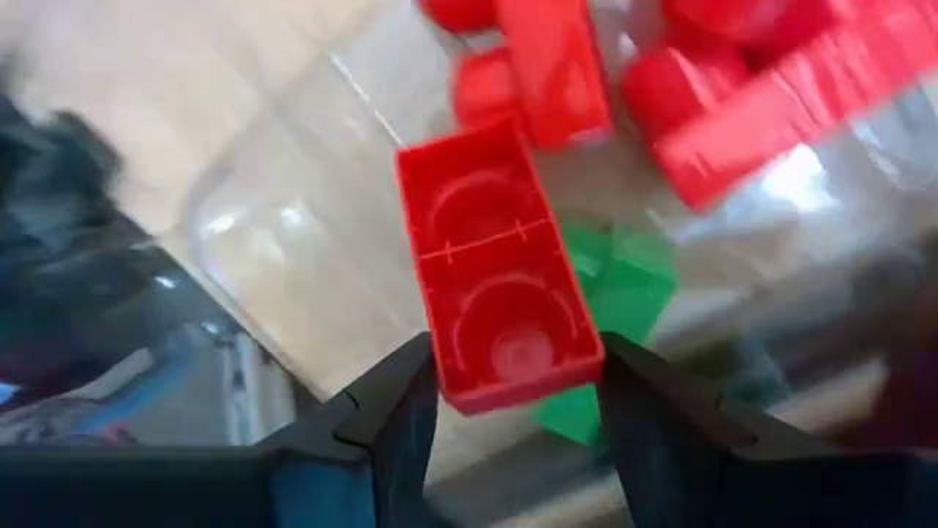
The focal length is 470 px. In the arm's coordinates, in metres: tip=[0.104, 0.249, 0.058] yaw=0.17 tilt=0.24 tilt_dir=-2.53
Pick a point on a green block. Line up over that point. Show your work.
Green block: pixel (623, 261)
Spot straight below the gripper: (519, 346)
Error right in the picture ≈ 0.024 m
Error up in the picture ≈ 0.008 m
Picture right, in the arm's axes = (cos(yaw), sin(yaw)) = (cos(0.17), sin(0.17)) = (0.986, 0.169)
Picture up, in the arm's axes = (-sin(yaw), cos(yaw)) = (-0.169, 0.986)
Move = error right * picture right + error up * picture up = 0.024 * (0.986, 0.169) + 0.008 * (-0.169, 0.986) = (0.022, 0.012) m
Goal = tip + move = (0.104, 0.249) + (0.022, 0.012) = (0.126, 0.261) m
Length of the move = sqrt(0.022^2 + 0.012^2) = 0.025 m
Lined up already (within 0.02 m)? 0.025 >= 0.02, so no
